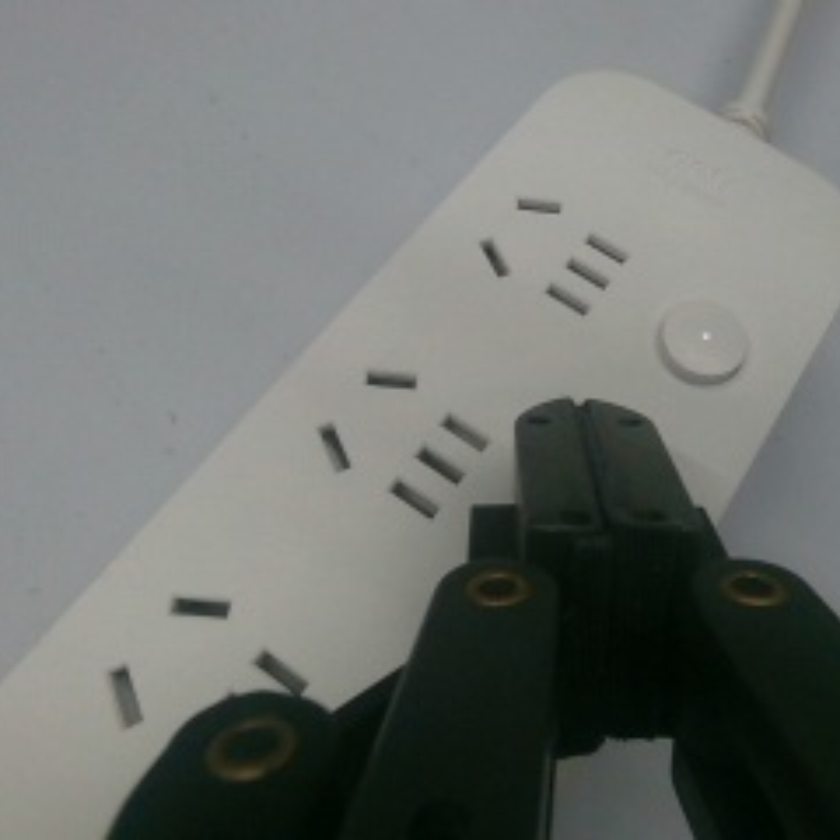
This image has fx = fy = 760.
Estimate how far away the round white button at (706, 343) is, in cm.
12.1
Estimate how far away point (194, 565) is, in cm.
10.3
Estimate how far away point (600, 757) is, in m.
0.117
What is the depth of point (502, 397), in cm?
11.6
